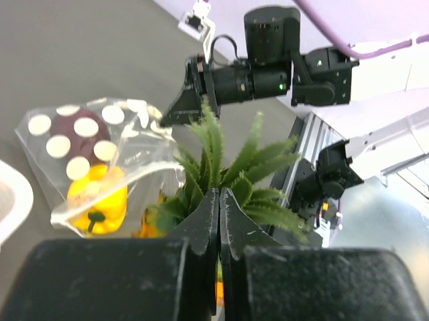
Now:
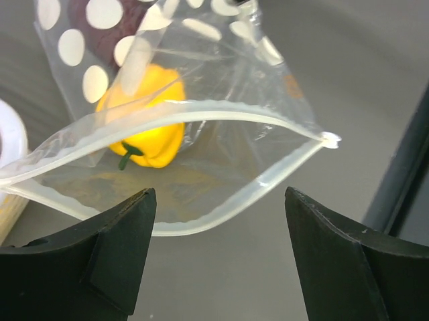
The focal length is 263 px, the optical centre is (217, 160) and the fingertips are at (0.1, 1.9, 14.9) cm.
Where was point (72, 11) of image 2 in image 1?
[61, 125]
